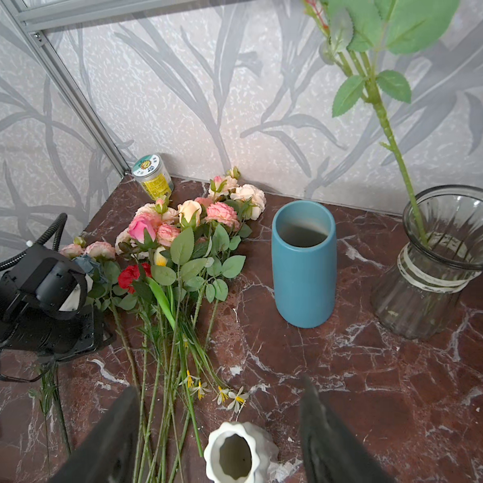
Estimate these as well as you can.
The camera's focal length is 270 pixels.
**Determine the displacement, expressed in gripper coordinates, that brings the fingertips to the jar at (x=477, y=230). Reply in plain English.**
Measured from the fingertips in the gripper frame, the jar at (x=477, y=230) lies 28.1 cm to the right, 3.2 cm down and 21.0 cm forward.

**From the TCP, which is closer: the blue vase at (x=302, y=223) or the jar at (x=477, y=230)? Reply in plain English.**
The blue vase is nearest.

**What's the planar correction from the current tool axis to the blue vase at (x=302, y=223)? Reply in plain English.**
Go 10.9 cm to the right and 4.8 cm down.

